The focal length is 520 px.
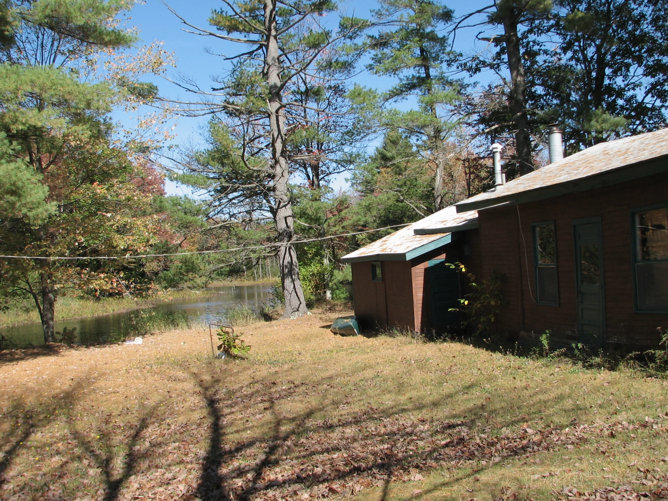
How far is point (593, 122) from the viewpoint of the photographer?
16.2 meters

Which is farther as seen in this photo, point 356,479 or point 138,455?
point 138,455

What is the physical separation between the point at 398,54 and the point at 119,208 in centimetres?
1103

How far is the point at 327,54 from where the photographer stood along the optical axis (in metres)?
19.6

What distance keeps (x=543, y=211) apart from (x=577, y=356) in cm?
266

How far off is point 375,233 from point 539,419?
64.1ft

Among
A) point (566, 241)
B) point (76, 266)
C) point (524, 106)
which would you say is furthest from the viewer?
point (524, 106)

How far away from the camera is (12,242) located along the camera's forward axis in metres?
13.7

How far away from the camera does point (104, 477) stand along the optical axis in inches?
224

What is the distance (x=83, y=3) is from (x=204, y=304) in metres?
21.9

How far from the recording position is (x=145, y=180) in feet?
98.1

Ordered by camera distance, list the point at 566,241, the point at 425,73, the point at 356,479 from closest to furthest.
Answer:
the point at 356,479 < the point at 566,241 < the point at 425,73

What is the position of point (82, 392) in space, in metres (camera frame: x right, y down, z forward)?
(-4.68, 2.65, 9.62)

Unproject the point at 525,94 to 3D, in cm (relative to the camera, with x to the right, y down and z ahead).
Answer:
(748, -609, 2033)

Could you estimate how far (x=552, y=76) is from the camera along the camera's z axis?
18.7m

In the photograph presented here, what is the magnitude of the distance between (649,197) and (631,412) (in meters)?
3.26

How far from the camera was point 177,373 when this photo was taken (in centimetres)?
1086

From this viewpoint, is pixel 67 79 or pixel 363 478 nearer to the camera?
pixel 363 478

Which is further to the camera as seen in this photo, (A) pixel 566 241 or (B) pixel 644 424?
(A) pixel 566 241

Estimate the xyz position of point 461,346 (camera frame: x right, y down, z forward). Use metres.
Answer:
(2.66, 2.01, 10.94)

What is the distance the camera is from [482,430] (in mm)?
5928

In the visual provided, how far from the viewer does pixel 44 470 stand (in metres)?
5.99

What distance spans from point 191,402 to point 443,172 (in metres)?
17.9
